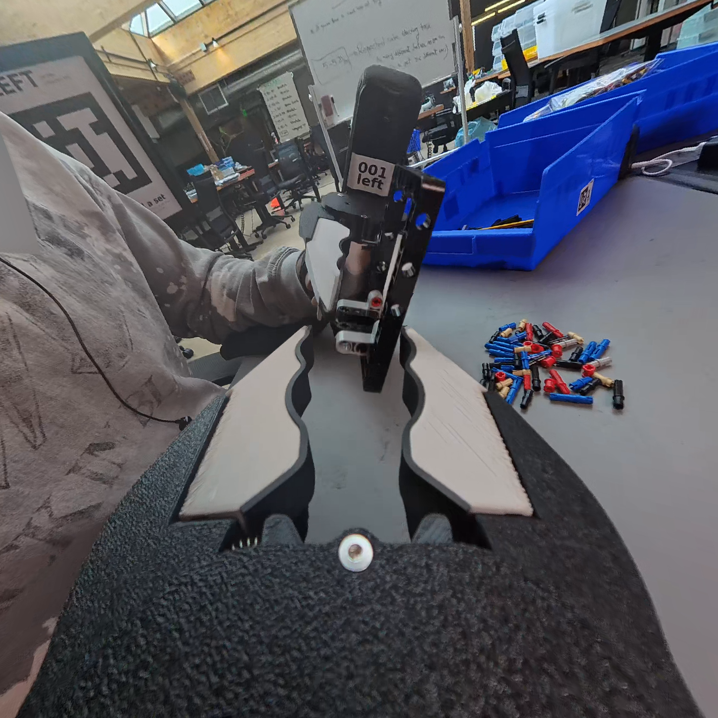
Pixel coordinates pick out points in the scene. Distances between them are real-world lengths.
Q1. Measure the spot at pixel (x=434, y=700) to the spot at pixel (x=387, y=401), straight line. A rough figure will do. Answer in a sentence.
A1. The vector from the spot at pixel (x=434, y=700) to the spot at pixel (x=387, y=401) has a length of 9 inches.

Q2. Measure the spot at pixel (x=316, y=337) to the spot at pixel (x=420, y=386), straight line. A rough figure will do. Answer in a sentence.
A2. The vector from the spot at pixel (x=316, y=337) to the spot at pixel (x=420, y=386) has a length of 12 inches.

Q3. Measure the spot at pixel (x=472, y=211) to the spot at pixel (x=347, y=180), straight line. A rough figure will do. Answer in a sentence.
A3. The vector from the spot at pixel (x=472, y=211) to the spot at pixel (x=347, y=180) has a length of 14 inches.

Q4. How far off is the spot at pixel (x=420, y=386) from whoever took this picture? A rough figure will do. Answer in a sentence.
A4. The spot at pixel (x=420, y=386) is at a depth of 4 inches.

